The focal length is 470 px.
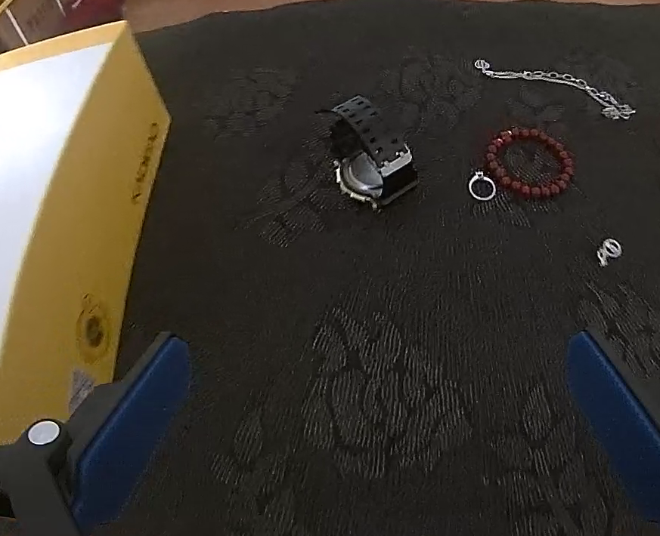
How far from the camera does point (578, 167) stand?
1.009ft

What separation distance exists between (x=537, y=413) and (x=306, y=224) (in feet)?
0.623

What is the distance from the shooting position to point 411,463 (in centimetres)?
23.8

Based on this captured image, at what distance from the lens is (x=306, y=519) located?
0.230 metres

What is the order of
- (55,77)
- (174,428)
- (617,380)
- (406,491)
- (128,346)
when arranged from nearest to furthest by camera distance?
(617,380)
(406,491)
(174,428)
(128,346)
(55,77)

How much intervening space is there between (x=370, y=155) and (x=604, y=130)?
8.39 inches

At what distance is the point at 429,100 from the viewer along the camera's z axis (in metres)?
0.351

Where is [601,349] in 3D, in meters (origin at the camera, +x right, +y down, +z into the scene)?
(0.061, 0.021, 0.092)

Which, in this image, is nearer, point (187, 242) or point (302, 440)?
point (302, 440)

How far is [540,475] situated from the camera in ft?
0.732

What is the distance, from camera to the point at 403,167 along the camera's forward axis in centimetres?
26.9

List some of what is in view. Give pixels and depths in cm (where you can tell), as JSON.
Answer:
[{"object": "silver chain", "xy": [581, 86]}, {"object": "dark patterned mat", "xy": [410, 392], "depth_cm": 25.5}, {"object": "red bead bracelet", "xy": [529, 164]}, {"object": "black watch", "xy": [373, 158], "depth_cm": 26.4}, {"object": "silver ring", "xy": [480, 186]}]

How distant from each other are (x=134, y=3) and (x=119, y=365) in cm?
148.9

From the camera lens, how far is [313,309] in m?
0.284

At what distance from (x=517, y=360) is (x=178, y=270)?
0.225 metres

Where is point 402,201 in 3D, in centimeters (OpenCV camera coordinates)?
(4.9, -4.5, 31.2)

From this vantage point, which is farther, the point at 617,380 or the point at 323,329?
the point at 323,329

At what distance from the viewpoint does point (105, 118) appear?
0.864 ft
